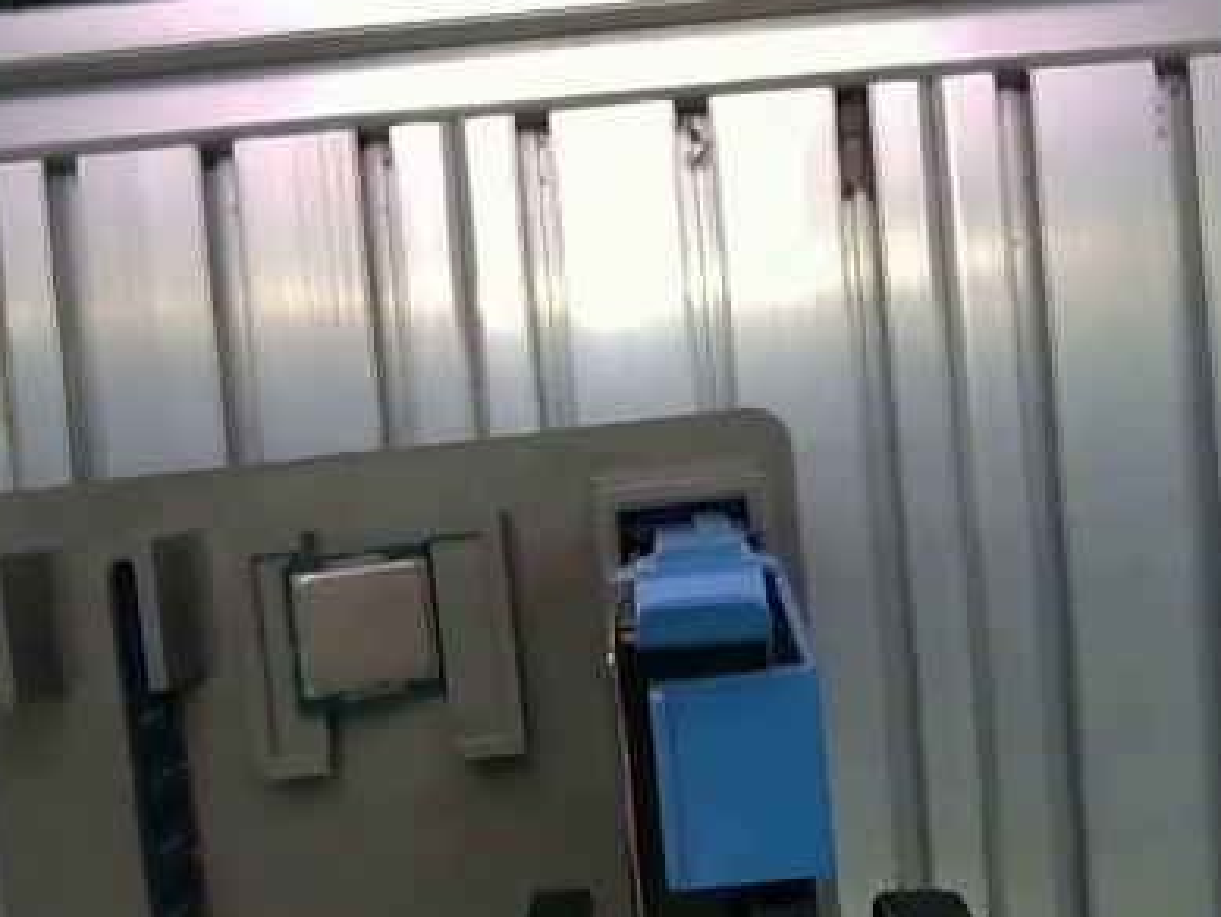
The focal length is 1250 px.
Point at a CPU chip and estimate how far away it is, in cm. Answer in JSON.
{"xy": [365, 632], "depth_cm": 29.6}
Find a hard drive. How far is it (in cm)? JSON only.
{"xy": [726, 752], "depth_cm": 15.3}
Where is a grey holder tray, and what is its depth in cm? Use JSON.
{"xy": [384, 893], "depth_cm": 30.6}
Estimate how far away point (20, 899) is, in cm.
30.9
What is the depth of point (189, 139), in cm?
31.3
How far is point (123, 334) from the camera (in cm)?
31.3
